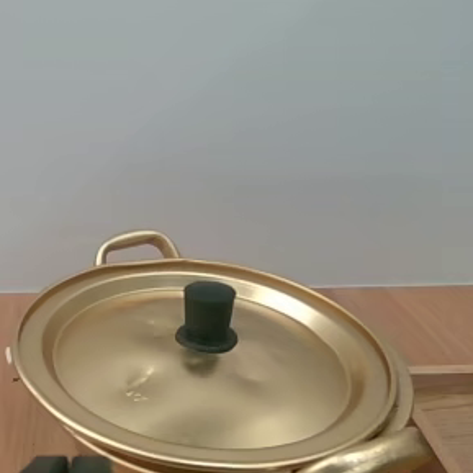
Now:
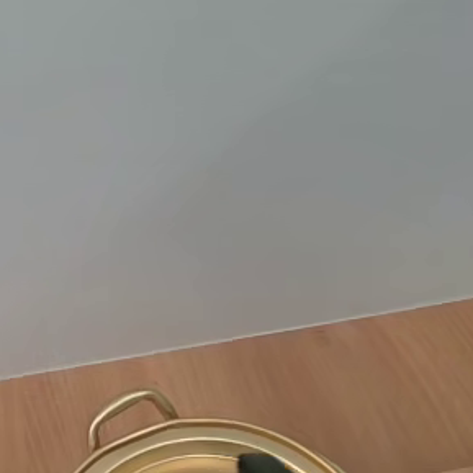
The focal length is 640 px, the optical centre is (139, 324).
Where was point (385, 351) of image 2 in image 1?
[391, 308]
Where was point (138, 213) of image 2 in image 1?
[167, 118]
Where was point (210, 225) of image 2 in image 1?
[230, 143]
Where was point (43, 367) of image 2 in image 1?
hidden
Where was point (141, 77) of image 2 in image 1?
out of view
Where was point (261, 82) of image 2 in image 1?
out of view
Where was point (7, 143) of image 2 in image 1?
[65, 21]
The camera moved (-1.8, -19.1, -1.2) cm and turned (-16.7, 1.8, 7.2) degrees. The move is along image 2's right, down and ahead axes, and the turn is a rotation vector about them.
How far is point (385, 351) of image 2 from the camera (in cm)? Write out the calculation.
In image 1: (391, 308)
Lens distortion: small
With the camera's turn undone = (391, 308) rotated by (16.7, -1.8, -7.2) degrees = (366, 84)
Parallax in y = 84 − 351 = -267 px
Pixels from centre = 84 − 324 = -240 px
Depth = (focal length × move down − pixels from centre × move ahead) ÷ parallax = (640 × (-19.1) − (-240) × (-1.2)) ÷ (-267) = (-12224 − 288) ÷ (-267) = -12512 ÷ (-267) = 46.9 cm
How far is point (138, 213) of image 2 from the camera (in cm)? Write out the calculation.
In image 1: (167, 118)
Lens distortion: small
With the camera's turn undone = (167, 118) rotated by (16.7, -1.8, -7.2) degrees = (106, -117)
Parallax in y = -117 − 213 = -330 px
Pixels from centre = -117 − 324 = -441 px
Depth = (focal length × move down − pixels from centre × move ahead) ÷ parallax = (640 × (-19.1) − (-441) × (-1.2)) ÷ (-330) = (-12224 − 529.2) ÷ (-330) = -12753.2 ÷ (-330) = 38.6 cm
